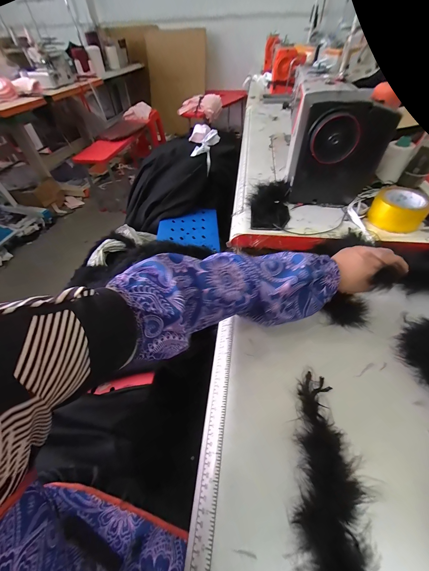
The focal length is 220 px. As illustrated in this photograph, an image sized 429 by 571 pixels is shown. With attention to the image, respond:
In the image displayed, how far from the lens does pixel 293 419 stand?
0.924 ft

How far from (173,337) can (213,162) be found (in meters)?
1.060

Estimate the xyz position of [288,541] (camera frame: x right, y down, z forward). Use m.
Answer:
(0.072, 0.248, 0.216)

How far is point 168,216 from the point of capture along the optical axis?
1100 mm

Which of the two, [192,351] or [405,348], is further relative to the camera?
[192,351]

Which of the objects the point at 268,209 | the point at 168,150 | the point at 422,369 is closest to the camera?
the point at 422,369

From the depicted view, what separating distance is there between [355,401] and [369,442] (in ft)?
0.147

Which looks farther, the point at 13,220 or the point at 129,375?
the point at 13,220

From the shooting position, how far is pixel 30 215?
185.1 cm

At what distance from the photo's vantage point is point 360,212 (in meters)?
0.555

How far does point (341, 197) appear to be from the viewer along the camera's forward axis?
567 mm

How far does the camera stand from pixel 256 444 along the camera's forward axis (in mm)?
262

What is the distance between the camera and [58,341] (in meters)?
0.158

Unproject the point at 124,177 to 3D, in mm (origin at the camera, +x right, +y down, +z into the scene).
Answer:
(-964, -1162, 2405)

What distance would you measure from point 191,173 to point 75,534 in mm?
1153

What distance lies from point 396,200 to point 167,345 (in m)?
0.633

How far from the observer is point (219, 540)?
220 mm

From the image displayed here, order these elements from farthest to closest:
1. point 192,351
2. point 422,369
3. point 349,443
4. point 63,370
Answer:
point 192,351 → point 422,369 → point 349,443 → point 63,370

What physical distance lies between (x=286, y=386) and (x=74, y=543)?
345mm

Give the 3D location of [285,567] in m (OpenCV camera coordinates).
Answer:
(0.065, 0.261, 0.206)

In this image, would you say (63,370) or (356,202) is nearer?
(63,370)

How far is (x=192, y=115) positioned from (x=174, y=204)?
1915mm

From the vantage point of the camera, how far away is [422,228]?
0.515 m
